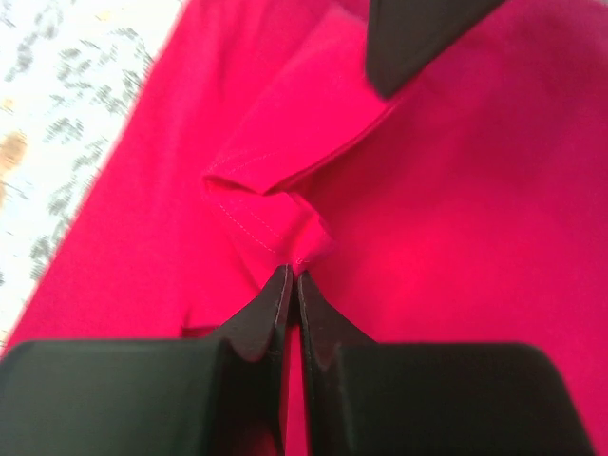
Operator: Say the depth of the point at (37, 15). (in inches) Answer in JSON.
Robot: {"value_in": 11.4}
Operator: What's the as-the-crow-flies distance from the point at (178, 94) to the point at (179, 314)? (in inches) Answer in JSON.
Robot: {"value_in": 5.3}
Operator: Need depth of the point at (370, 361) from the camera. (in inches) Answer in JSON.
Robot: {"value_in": 1.3}
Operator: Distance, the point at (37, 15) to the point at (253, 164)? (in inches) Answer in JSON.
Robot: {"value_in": 10.8}
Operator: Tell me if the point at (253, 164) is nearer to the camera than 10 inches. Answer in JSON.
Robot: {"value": true}
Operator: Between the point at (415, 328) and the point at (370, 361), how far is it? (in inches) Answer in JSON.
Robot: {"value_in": 6.3}
